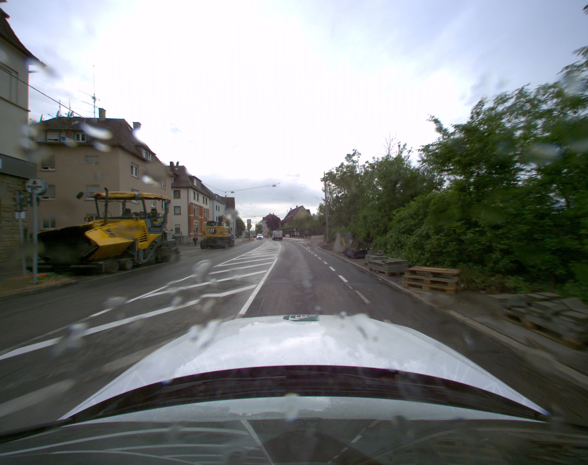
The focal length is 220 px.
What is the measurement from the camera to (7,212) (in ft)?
40.8

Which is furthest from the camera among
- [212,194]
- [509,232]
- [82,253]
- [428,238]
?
[212,194]

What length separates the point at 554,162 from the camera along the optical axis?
4.69 m

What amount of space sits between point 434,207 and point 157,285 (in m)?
9.32

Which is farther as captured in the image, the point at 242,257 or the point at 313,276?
the point at 242,257

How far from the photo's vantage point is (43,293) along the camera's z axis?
20.1ft

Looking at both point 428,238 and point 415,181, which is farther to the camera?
point 415,181

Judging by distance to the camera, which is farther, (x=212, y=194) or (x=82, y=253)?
(x=212, y=194)

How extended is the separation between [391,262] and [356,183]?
25.0 m

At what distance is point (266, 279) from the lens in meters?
7.33

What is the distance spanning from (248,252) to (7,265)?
518 inches

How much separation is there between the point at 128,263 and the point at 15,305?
4935 millimetres

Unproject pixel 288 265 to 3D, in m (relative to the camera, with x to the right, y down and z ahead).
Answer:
(-0.46, 1.59, 10.46)

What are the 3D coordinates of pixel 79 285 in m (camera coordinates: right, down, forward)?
(-6.98, 1.71, 7.04)

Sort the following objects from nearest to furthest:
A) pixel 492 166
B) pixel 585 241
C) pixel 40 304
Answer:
pixel 585 241
pixel 40 304
pixel 492 166

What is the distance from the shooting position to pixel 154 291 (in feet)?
19.4

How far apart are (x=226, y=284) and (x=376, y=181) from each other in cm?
1121

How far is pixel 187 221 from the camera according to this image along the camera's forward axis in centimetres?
3829

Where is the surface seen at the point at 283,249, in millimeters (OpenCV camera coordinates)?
(-1338, 1709, 20662)

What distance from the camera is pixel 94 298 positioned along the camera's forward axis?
5.41 meters

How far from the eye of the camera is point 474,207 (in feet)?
21.0

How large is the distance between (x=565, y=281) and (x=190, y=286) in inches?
321

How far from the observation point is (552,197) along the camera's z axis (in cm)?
535
